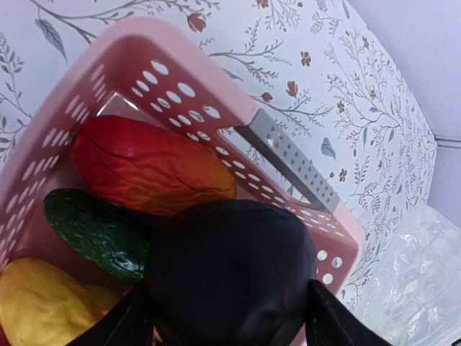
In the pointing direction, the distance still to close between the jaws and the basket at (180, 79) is 3.7 centimetres.
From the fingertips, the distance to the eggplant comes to 3.0 centimetres.
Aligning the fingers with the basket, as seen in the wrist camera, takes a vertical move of 8.0 centimetres up.
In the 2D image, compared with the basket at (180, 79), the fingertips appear lower.
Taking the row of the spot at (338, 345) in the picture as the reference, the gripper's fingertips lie above it.
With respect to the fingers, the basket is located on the left.
